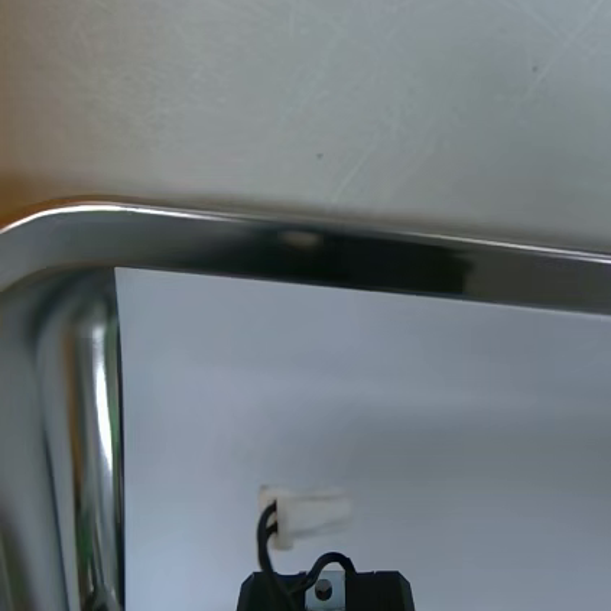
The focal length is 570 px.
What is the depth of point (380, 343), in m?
0.14
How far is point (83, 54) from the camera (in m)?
0.11
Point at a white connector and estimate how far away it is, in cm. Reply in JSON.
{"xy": [295, 516], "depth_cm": 16.1}
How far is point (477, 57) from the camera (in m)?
0.12
